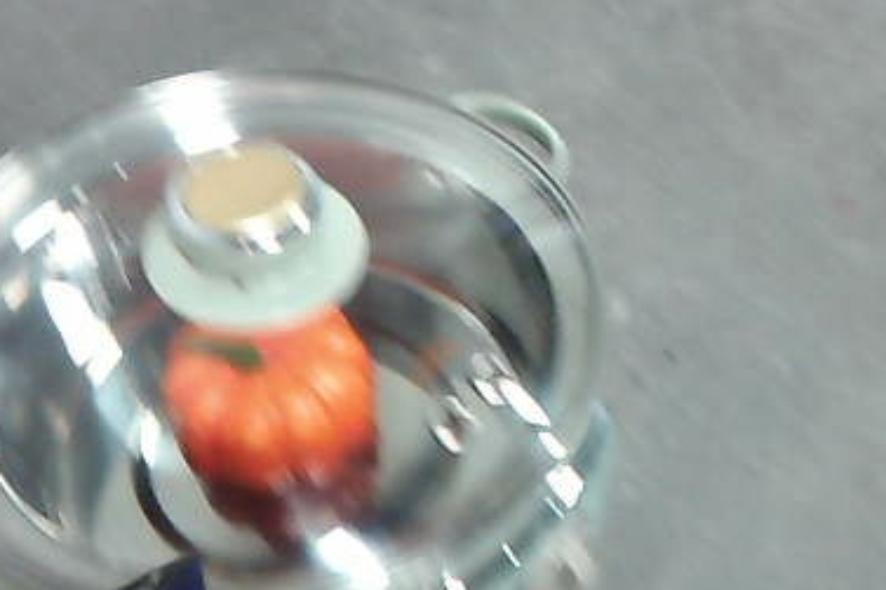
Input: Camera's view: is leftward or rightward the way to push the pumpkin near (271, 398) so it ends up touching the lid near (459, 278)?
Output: Rightward
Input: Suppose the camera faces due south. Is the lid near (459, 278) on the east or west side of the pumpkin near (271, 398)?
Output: West
